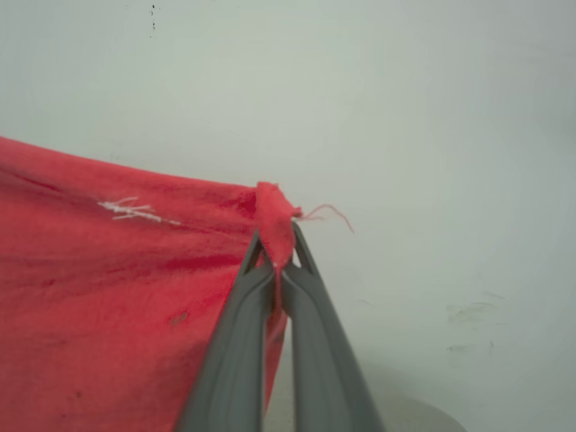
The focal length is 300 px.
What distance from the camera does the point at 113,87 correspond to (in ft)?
1.731

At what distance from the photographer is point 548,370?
56.9 cm

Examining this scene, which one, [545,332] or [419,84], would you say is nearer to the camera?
[419,84]

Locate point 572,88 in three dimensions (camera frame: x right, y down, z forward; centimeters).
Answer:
(38.4, -17.2, 39.2)

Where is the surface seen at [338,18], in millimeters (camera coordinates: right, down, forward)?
(72, -282, 416)

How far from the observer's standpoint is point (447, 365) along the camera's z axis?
61.2cm

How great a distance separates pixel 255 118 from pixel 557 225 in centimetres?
51.4

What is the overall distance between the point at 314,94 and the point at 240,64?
13.0 centimetres

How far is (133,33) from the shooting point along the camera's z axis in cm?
48.5

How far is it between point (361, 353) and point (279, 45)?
62.0 cm

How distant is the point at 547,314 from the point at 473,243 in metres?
0.195

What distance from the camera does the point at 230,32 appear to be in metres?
0.458

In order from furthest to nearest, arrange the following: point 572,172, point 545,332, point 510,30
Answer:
point 545,332, point 572,172, point 510,30

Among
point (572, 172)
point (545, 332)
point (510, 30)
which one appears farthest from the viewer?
point (545, 332)

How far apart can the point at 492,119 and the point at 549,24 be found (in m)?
0.132

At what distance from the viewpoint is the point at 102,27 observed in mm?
490

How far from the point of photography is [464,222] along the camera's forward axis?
49.7 centimetres

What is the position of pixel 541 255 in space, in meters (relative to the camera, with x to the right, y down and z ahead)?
(0.416, 0.064, 0.488)

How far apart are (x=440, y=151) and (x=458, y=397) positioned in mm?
537

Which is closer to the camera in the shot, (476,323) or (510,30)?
(510,30)

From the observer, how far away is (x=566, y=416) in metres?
0.604

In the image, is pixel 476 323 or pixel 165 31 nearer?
pixel 165 31

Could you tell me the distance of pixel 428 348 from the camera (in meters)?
0.606
